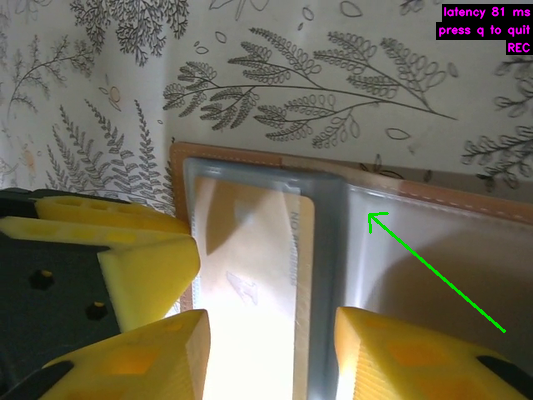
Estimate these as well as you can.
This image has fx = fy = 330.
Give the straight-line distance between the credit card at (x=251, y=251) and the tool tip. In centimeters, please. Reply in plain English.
Distance from the fingertips to the credit card at (x=251, y=251): 3.1 cm.
